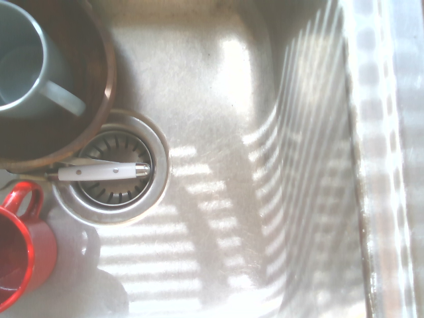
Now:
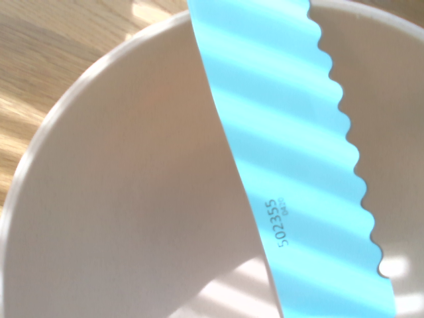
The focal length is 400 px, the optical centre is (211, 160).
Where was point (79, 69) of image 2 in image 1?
out of view
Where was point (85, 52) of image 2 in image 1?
out of view
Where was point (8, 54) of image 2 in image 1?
out of view
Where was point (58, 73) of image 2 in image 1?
out of view
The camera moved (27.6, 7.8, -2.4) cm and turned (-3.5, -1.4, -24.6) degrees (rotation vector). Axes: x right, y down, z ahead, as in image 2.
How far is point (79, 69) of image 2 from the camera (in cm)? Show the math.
In image 1: out of view, so can't triangulate
Depth by eye ≈ 21.7 cm
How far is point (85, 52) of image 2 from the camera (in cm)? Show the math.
In image 1: out of view, so can't triangulate
Depth by eye ≈ 21.7 cm
